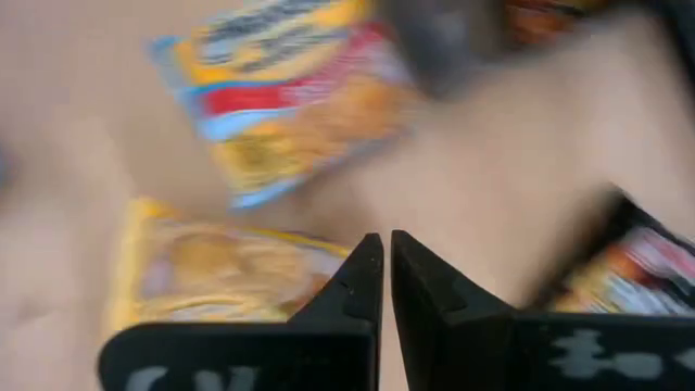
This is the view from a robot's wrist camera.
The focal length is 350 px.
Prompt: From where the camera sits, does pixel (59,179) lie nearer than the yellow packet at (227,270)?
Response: no

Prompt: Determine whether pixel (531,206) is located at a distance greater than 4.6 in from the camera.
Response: yes

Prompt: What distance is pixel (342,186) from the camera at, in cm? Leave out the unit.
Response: 23.3

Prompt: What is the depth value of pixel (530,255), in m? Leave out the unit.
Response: 0.238

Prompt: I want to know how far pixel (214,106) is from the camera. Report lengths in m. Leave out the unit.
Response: 0.198

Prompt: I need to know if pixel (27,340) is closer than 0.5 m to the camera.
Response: yes

